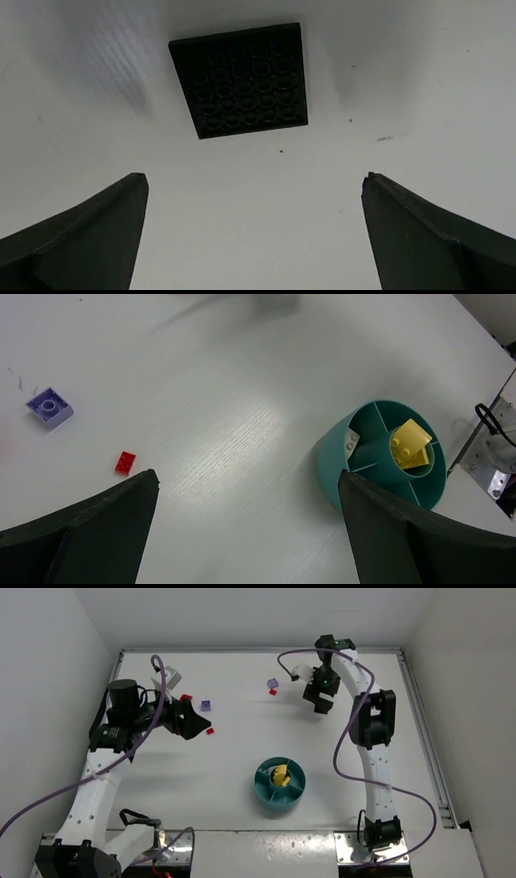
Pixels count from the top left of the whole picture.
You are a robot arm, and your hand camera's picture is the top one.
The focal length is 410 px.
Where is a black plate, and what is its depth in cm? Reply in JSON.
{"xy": [239, 79], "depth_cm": 16.4}
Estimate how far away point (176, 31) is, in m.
0.149
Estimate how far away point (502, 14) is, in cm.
15.0
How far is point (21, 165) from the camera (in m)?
0.191
